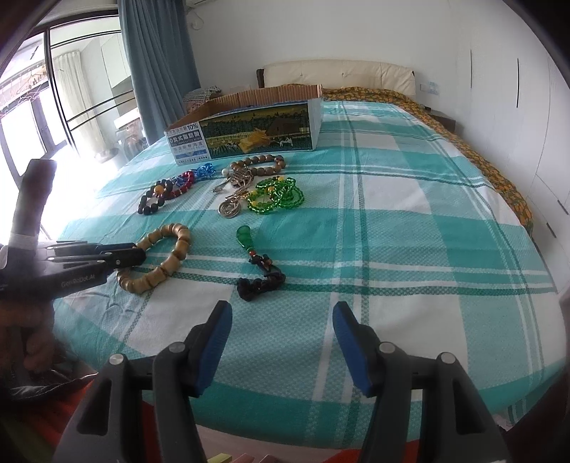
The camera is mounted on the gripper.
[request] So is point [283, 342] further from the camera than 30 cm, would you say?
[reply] nope
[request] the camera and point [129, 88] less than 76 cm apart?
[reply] nope
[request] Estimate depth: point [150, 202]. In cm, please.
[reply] 29.8 cm
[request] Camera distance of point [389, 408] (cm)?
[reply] 4.5 cm
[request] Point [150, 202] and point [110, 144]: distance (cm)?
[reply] 308.9 cm
